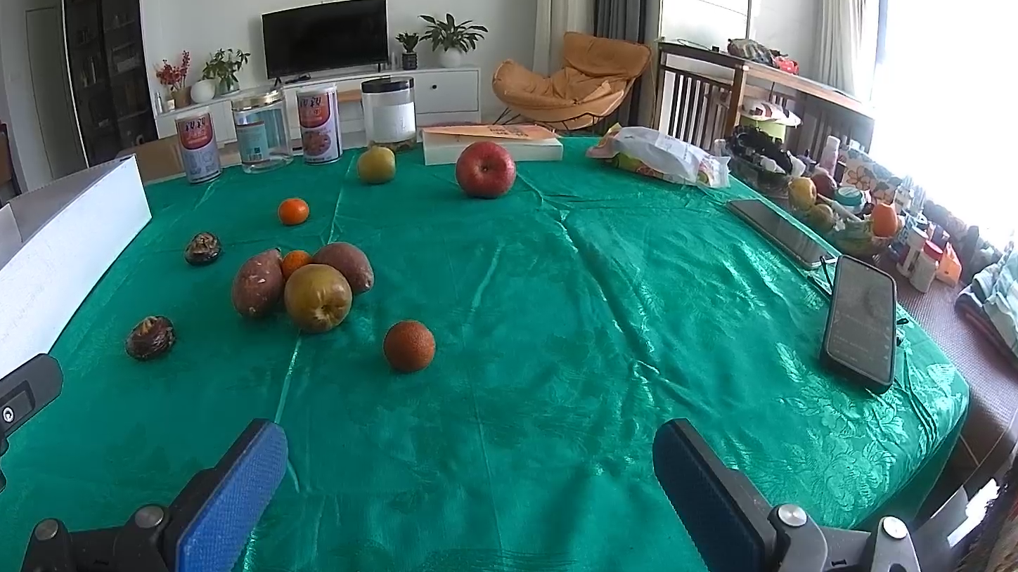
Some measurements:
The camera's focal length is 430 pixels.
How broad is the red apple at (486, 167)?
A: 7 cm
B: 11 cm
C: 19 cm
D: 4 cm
A: 7 cm
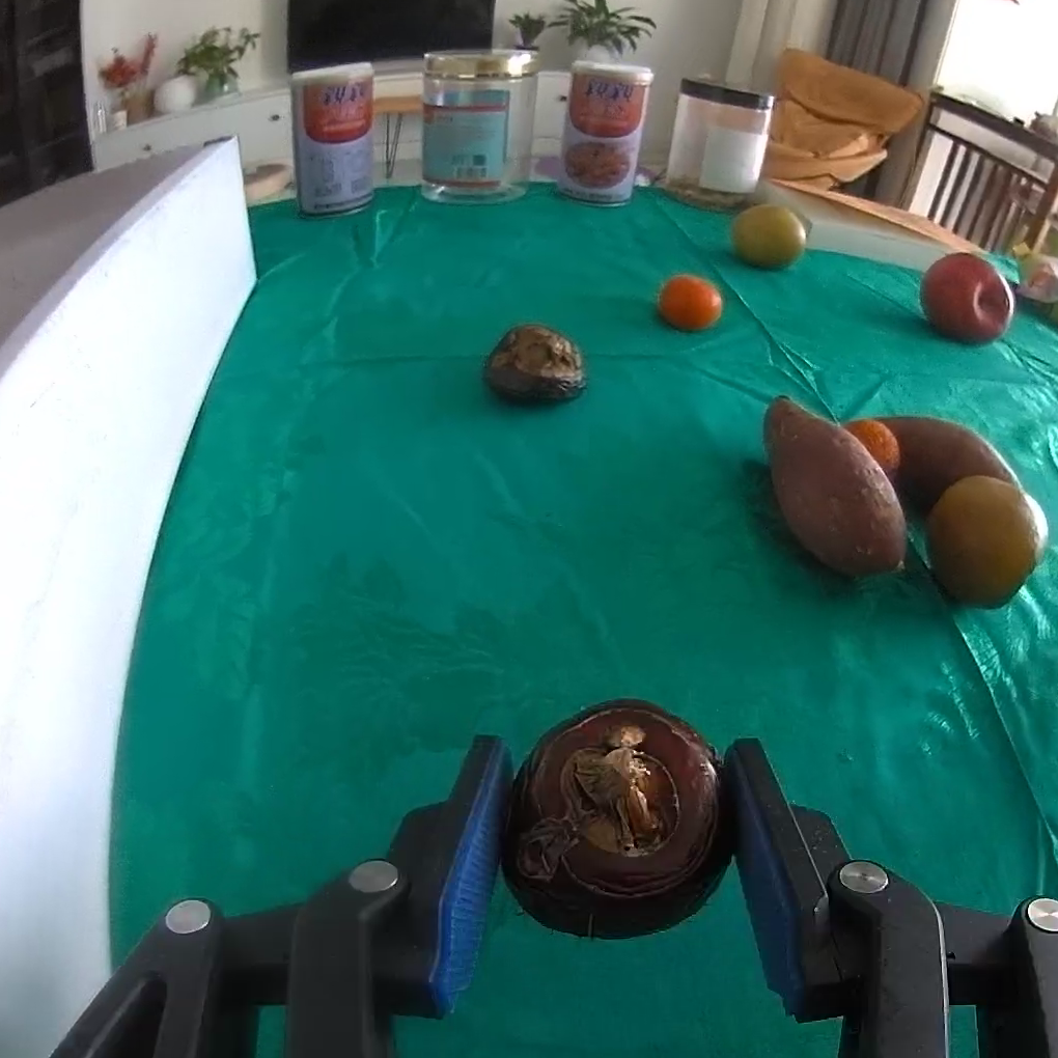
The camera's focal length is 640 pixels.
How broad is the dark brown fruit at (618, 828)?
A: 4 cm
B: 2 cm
A: 4 cm
